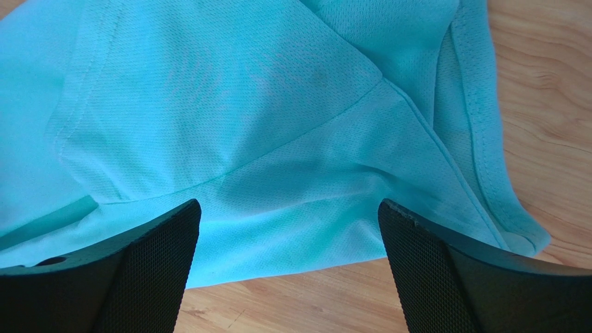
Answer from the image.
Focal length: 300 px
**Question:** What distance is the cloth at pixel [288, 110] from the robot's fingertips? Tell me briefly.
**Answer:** 1.8 inches.

